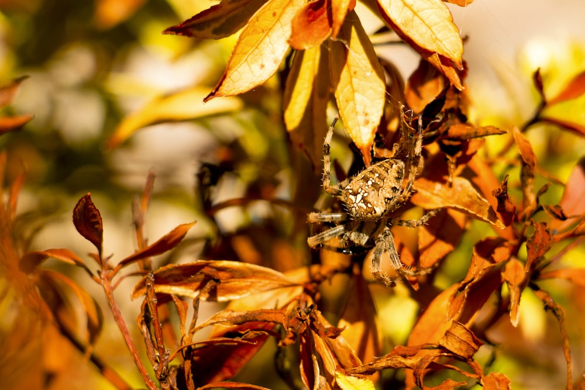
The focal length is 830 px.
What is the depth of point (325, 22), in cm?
13.4
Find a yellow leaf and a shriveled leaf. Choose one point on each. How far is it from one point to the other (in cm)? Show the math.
Yellow leaf: pixel (357, 83), depth ~ 14.5 cm
Shriveled leaf: pixel (216, 272), depth ~ 15.3 cm
Difference across the image ~ 4.2 cm
Depth difference = 15.3 - 14.5 = 0.8 cm
Total distance = sqrt(difference across the image**2 + depth difference**2) = sqrt(4.2**2 + 0.8**2) = 4.3 cm
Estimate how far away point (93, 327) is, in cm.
16.7
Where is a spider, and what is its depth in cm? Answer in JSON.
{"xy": [374, 202], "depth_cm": 16.6}
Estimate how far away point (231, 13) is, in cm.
14.5
